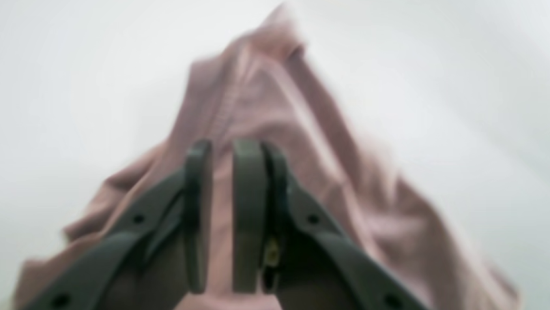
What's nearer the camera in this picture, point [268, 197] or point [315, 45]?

point [268, 197]

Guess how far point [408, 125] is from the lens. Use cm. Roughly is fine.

approx. 26 centimetres

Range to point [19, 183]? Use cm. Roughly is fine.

approx. 19 centimetres

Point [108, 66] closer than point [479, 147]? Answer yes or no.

yes

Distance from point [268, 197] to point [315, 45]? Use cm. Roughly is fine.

approx. 19 centimetres

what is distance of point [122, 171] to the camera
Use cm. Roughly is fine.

approx. 21 centimetres

